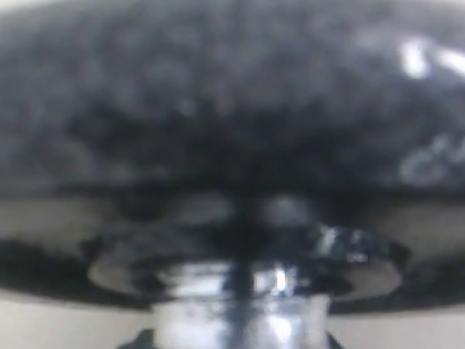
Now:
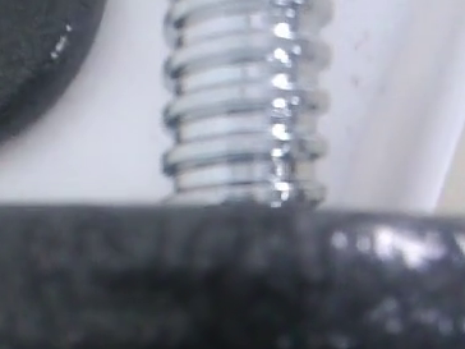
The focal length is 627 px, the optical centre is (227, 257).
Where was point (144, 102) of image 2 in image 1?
out of view
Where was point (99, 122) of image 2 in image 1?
out of view
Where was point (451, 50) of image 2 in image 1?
out of view
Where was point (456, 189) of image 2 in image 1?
out of view
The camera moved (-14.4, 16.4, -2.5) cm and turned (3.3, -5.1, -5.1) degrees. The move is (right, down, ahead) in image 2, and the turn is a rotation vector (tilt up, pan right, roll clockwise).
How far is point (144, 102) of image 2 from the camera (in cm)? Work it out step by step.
Match in image 1: out of view, so can't triangulate
Depth ≈ 16.6 cm
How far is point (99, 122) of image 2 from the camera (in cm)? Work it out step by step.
Match in image 1: out of view, so can't triangulate
Depth ≈ 16.8 cm
